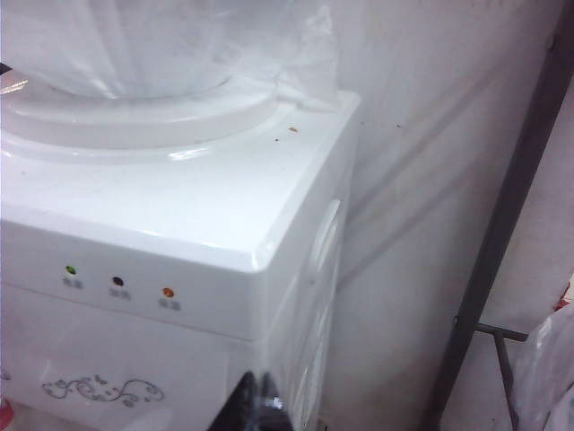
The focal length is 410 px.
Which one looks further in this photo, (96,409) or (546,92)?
(546,92)

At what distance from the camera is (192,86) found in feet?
0.806

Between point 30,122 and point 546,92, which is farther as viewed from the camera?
point 546,92

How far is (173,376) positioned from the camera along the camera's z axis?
204 millimetres

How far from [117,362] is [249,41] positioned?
0.182 m

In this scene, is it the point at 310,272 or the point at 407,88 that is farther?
the point at 407,88

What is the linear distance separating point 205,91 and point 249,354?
0.163 m

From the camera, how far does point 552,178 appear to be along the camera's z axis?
1.287ft

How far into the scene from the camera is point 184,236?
0.562ft

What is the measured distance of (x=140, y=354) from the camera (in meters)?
0.202

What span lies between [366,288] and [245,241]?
0.389 m

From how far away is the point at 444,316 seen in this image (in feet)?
1.681

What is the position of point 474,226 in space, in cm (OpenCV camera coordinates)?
(19.8, 1.4, 44.4)

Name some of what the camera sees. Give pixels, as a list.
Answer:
- water dispenser [180,225]

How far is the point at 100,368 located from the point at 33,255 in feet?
0.235

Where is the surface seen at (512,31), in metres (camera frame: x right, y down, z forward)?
(0.187, -0.155, 0.348)

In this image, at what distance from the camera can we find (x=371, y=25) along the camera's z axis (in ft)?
1.254

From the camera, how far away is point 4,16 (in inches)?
7.07
